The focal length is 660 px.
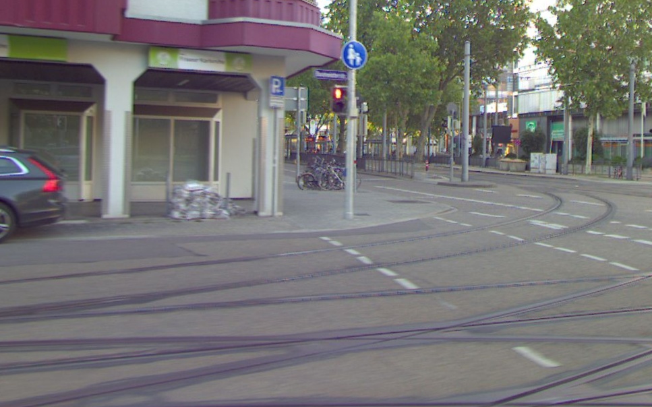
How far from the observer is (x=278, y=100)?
47.7ft

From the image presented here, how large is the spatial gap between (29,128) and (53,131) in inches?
21.3

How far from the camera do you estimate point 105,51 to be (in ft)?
43.2

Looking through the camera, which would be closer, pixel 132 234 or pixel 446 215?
pixel 132 234

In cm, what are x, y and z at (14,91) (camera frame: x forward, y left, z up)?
(1612, 753, 261)

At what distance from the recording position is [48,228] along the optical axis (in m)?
11.4

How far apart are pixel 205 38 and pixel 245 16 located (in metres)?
1.01

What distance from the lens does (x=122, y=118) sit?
43.9 feet

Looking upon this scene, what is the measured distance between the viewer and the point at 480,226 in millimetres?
12696

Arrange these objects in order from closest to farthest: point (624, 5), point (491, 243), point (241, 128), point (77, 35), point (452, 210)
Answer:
point (491, 243) → point (77, 35) → point (452, 210) → point (241, 128) → point (624, 5)

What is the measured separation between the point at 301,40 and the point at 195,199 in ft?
12.5

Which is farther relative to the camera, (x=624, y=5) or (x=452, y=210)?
(x=624, y=5)

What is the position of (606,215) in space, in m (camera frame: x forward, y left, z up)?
(15.08, -6.42, -0.25)

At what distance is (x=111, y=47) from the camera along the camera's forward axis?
1319 centimetres

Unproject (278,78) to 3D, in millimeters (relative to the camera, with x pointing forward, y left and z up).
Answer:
(14414, 1037, 2638)

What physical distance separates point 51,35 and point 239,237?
18.4 feet

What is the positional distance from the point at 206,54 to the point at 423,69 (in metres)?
25.7

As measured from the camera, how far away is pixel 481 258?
29.5 feet

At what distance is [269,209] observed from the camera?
14.5 m

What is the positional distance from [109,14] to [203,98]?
608cm

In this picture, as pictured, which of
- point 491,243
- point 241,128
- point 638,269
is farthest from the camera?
point 241,128

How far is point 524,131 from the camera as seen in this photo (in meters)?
77.3
